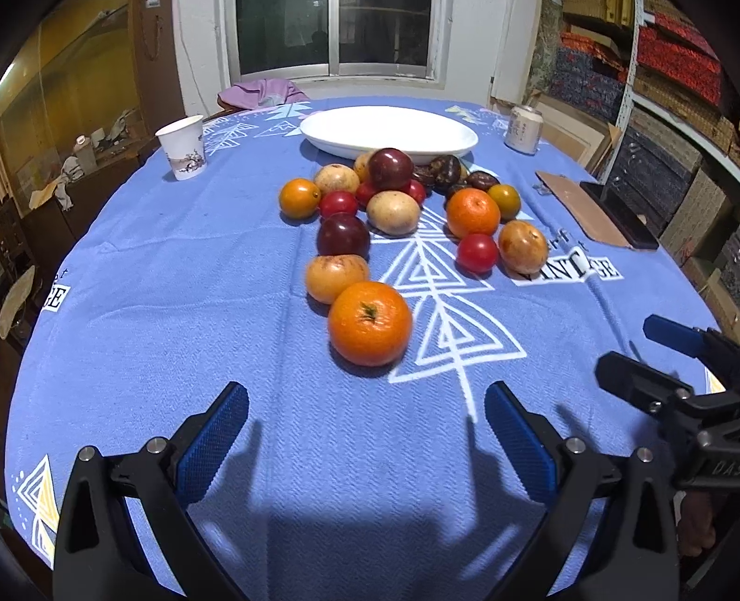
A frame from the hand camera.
- what depth is the spot at pixel x=146, y=278 at
[centimetres] Tell me briefly.
- The depth is 19.7 cm.
- What's the distance from my viewpoint to the spot at pixel x=155, y=114? [centimetres] Tell me briefly.
- It's 79.1 cm away.
- Estimate the camera's range to the spot at pixel x=214, y=176. [centimetres] Tell me briefly.
- Its depth is about 32.3 cm.
- please estimate depth for the spot at pixel x=171, y=127
[centimetres] Tell me briefly.
- Around 29.5 cm.
- Work out which of the spot at pixel x=249, y=278 and the spot at pixel x=195, y=326 is closer to the camera. Tell me briefly.
- The spot at pixel x=195, y=326, it seems.
- What's the distance to the spot at pixel x=211, y=419 from the camera position? [centimetres] Tell me briefly.
- That's 7.7 cm.
